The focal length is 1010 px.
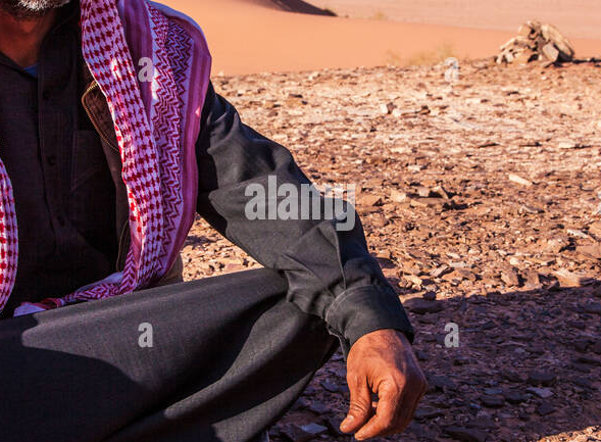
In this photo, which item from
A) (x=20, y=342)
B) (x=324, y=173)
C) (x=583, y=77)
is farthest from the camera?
(x=583, y=77)

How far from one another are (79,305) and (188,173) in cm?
50

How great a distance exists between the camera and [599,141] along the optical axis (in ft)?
22.3

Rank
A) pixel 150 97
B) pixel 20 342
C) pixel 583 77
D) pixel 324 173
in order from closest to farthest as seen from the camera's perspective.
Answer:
pixel 20 342 → pixel 150 97 → pixel 324 173 → pixel 583 77

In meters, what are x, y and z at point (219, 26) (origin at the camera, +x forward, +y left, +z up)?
(16.52, 1.31, 3.17)

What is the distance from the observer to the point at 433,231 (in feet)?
15.9

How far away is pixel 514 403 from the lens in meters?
3.03

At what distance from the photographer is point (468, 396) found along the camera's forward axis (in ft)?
10.1

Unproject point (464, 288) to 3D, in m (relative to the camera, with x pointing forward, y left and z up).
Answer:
(4.08, -0.67, -0.27)

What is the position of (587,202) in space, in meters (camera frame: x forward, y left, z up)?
(5.34, -1.52, 0.10)

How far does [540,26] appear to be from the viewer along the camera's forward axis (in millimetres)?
10284

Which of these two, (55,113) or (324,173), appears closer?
(55,113)

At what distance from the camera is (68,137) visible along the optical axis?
2454mm

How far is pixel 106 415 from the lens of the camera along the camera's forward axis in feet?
7.04

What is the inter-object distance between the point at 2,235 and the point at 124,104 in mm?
426

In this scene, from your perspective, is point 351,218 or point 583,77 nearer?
point 351,218

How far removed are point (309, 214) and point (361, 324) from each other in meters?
0.31

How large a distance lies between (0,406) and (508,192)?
395 centimetres

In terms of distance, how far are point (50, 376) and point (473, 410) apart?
138 cm

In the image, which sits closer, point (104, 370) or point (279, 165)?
point (104, 370)

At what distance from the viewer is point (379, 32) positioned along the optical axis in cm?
1562

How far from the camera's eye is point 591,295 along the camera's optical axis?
3.97 m

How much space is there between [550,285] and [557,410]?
3.88ft
